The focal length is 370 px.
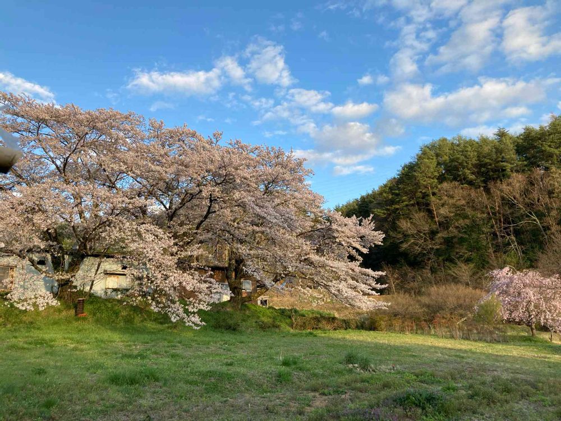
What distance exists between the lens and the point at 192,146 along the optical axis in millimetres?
18625

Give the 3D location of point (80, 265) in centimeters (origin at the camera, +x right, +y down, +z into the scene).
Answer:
(-989, 273, 1838)

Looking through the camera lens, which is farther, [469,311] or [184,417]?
[469,311]

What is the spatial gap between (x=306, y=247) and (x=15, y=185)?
12.8 meters

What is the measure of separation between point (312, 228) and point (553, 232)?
23.5 metres

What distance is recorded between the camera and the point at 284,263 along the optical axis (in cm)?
1848

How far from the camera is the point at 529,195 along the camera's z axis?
34.9 m

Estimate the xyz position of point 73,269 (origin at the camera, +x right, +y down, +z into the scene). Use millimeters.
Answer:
(-9219, 2639, 16578)

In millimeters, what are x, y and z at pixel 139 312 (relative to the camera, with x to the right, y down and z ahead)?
(-6927, 5026, 18250)

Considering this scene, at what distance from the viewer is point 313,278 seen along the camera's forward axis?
1944 cm

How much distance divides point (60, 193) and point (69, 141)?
297 centimetres

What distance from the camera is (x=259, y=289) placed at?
21.4 meters

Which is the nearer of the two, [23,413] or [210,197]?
[23,413]

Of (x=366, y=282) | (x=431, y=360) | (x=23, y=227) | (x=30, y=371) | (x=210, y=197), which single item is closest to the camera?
(x=30, y=371)

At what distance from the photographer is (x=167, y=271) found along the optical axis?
15227 millimetres

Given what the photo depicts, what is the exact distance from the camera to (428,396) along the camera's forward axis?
5453 mm

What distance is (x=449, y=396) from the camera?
5.90m

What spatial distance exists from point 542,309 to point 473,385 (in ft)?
56.8

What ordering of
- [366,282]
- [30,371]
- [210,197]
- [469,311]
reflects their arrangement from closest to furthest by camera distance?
[30,371]
[210,197]
[366,282]
[469,311]

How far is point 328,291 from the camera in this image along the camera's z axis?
63.7 ft

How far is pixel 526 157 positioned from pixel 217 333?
124 feet

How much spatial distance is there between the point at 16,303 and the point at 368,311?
63.3ft

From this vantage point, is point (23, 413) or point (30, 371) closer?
point (23, 413)
